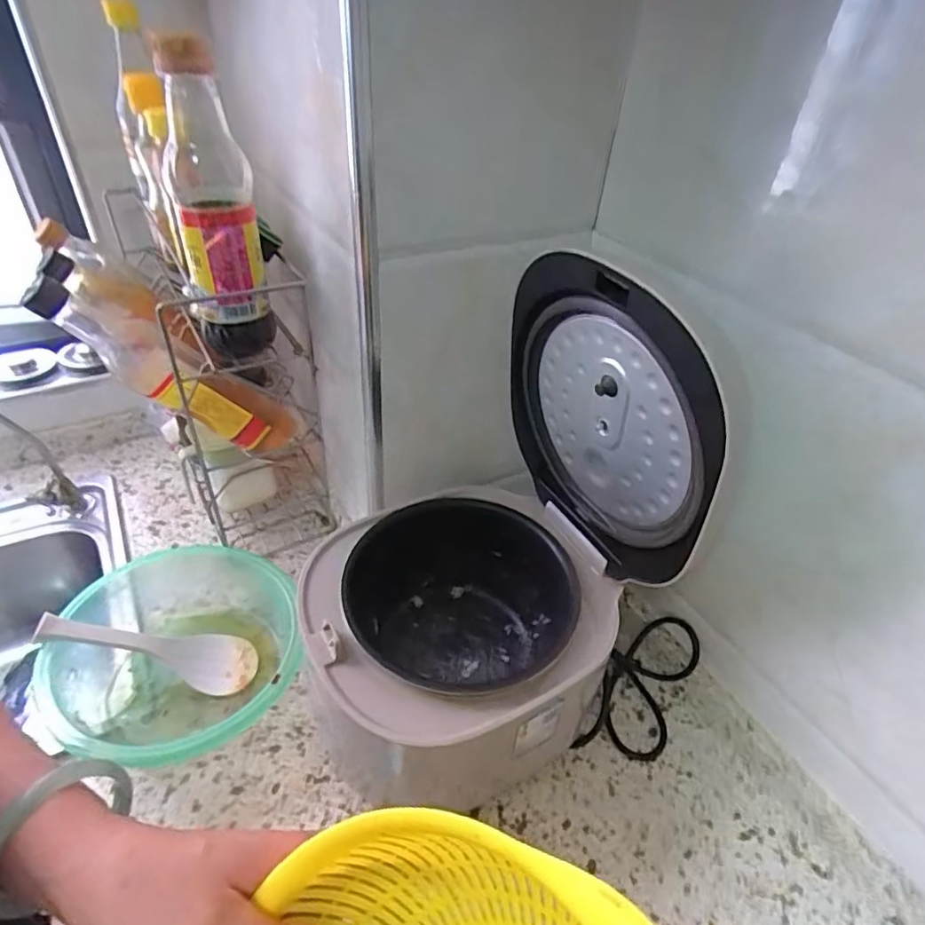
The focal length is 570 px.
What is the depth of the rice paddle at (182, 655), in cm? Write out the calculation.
Edge pixels: (34, 641), (258, 666)
Physical size ≈ 22.0 cm
Apparent size = sqrt((258 - 34)^2 + (666 - 641)^2) = 225 px
Depth = focal length * physical size / apparent size = 570 * 22.0 / 225 = 55.7 cm
